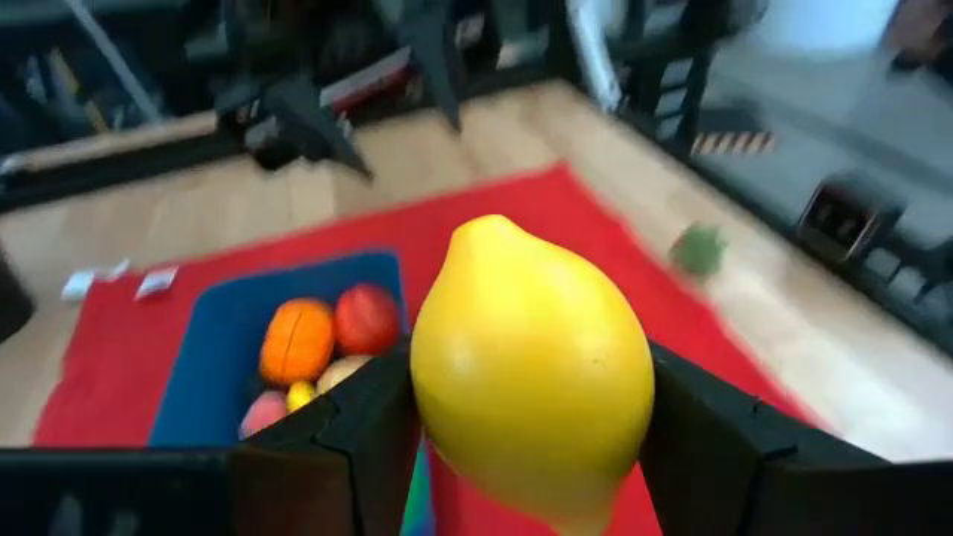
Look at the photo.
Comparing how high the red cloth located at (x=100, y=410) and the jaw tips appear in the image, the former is lower.
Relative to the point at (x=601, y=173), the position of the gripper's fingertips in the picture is lower.
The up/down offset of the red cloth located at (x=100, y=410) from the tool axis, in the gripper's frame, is 5.4 in down.
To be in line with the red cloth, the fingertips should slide 10.4 in left.
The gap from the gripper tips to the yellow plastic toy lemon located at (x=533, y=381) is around 1.3 in.
